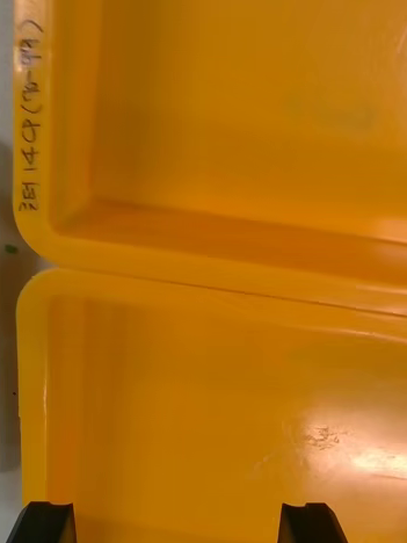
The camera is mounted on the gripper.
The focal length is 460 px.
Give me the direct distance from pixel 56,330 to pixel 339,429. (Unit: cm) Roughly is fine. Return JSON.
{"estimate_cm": 21}
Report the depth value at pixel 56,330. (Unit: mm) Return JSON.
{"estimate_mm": 238}
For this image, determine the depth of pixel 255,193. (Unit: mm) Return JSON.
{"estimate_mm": 270}
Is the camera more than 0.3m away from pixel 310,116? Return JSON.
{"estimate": false}
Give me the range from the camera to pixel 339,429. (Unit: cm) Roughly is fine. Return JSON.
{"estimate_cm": 33}
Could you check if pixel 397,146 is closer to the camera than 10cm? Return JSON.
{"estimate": false}
